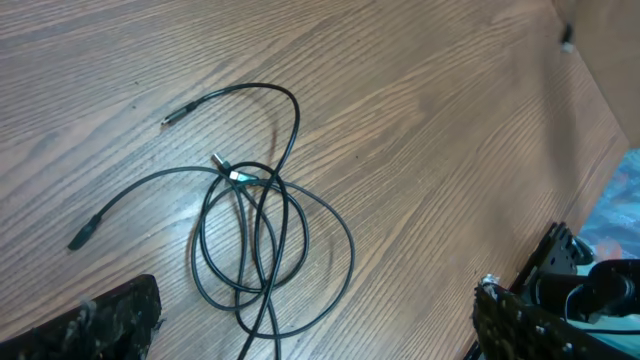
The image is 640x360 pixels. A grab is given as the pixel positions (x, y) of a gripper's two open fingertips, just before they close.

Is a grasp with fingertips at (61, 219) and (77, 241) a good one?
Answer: No

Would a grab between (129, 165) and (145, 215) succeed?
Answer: Yes

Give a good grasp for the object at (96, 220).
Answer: [[95, 197], [120, 218]]

